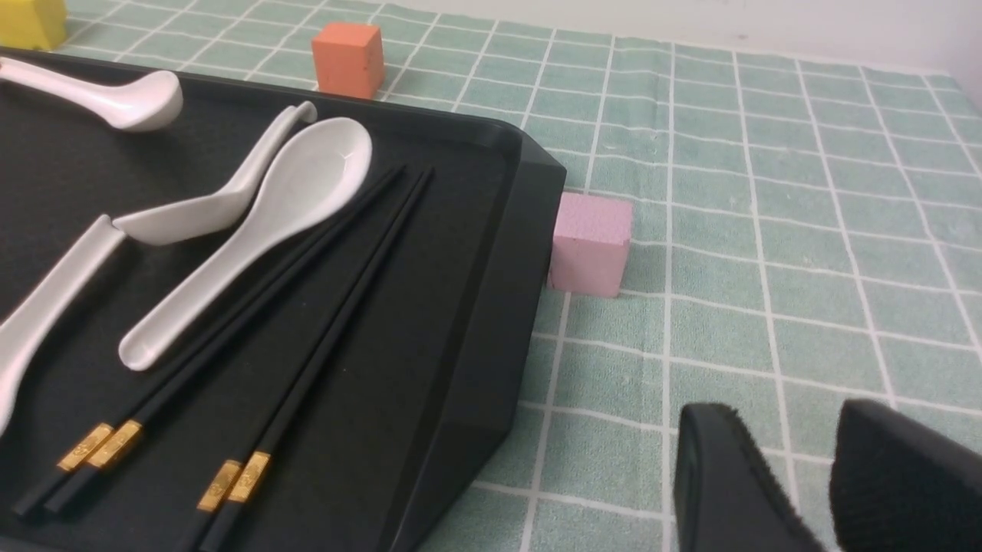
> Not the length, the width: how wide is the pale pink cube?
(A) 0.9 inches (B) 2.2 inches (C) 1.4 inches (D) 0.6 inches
C
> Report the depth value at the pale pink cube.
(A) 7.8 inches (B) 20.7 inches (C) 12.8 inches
C
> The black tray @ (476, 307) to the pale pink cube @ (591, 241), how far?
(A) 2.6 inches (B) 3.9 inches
A
